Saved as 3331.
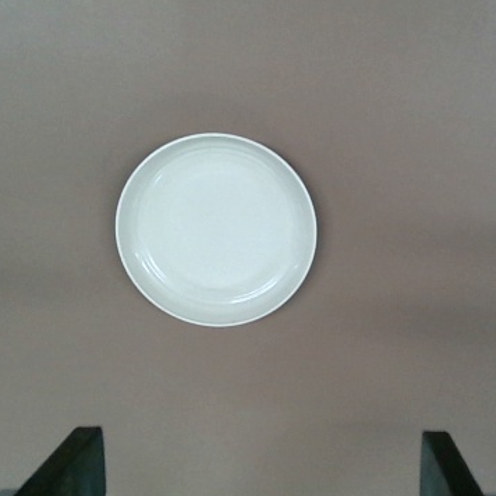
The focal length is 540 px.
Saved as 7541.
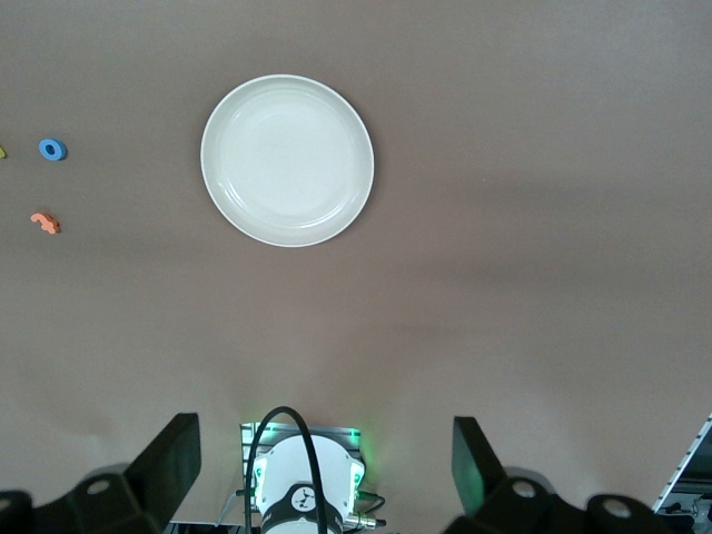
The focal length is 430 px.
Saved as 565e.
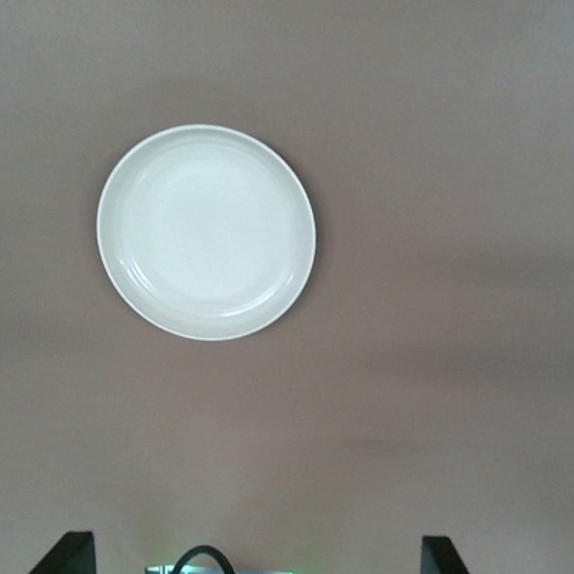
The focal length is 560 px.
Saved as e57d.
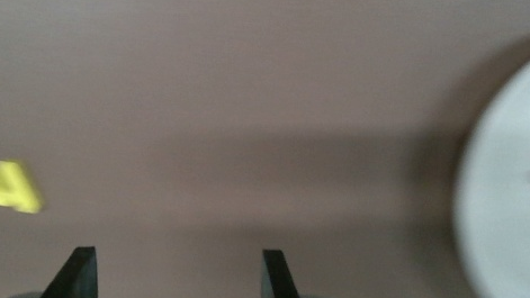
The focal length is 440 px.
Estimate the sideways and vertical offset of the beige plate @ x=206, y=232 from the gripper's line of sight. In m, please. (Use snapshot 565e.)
0.074 left and 0.124 up
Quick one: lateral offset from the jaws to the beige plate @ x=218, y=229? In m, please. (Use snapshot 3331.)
0.073 left
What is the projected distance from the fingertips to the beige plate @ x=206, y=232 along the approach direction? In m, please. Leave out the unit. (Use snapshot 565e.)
0.377
